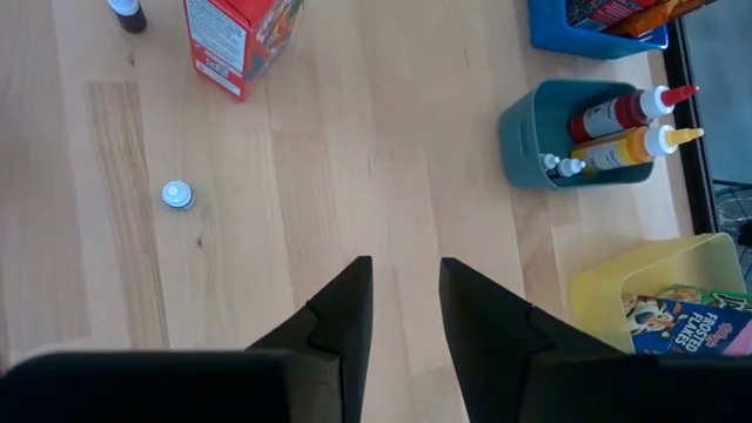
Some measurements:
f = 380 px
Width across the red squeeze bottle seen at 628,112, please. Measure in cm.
3.3 centimetres
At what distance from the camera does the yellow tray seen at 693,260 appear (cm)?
45.1 centimetres
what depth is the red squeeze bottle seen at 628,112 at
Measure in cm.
36.7 centimetres
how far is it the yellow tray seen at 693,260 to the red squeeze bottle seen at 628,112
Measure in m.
0.221 metres
